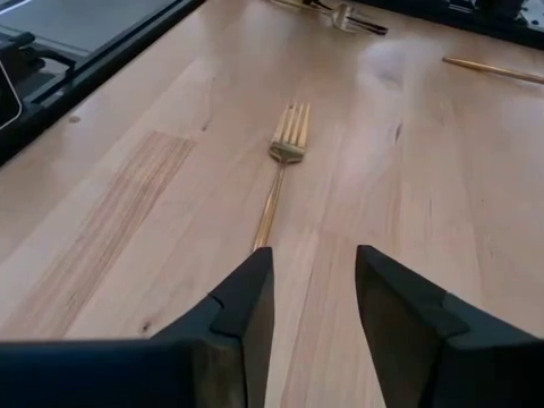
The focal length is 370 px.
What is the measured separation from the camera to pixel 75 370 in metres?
0.04

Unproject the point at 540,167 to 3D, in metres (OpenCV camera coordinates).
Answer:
(0.216, -0.030, 0.293)

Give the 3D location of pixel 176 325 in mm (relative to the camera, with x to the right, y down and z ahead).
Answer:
(-16, 21, 64)

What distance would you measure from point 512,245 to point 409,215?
0.07m

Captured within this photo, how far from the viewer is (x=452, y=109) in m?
0.34

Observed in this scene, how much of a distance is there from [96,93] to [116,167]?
8.7 centimetres

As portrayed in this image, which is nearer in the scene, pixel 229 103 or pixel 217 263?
pixel 217 263

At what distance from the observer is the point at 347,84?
343 mm

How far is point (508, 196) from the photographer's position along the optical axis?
0.26 m

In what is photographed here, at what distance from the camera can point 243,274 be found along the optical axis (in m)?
0.09

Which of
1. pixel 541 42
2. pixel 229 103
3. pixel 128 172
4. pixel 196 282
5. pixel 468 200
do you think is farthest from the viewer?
pixel 541 42

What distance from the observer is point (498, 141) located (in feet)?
1.02

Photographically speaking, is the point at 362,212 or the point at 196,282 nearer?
the point at 196,282

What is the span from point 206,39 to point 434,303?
36.4 cm

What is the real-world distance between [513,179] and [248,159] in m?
0.20

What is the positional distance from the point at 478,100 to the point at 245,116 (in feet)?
0.78

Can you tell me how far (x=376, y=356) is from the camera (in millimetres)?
89

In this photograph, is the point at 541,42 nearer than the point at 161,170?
No

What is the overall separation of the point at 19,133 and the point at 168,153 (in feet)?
0.29

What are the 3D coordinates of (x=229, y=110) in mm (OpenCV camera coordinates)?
(-33, -72, 287)

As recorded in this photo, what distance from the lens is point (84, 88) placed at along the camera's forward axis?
0.906ft

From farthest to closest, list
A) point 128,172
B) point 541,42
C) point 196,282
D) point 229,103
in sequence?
point 541,42 > point 229,103 > point 128,172 > point 196,282

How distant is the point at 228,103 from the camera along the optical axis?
0.963 ft
